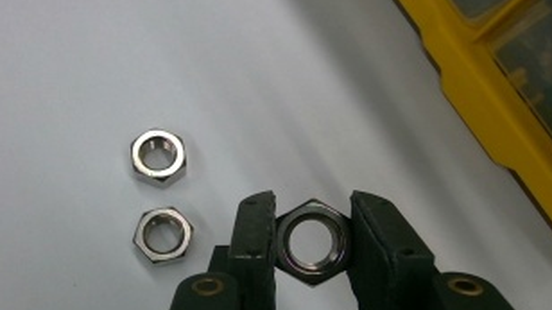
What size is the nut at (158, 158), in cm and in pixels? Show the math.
True size ≈ 2.3 cm
Edges: (158, 129), (158, 185)
Size in the image = 185 − 129 = 56 px
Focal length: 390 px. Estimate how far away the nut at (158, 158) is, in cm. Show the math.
Distance = focal length × true size ÷ size in the image = 390 × 2.3 ÷ 56 = 16.0 cm
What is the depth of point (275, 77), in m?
0.190
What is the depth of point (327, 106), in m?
0.192
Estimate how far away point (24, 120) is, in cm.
15.7
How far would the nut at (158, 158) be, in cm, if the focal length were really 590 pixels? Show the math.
Distance = focal length × true size ÷ size in the image = 590 × 2.3 ÷ 56 = 24.2 cm
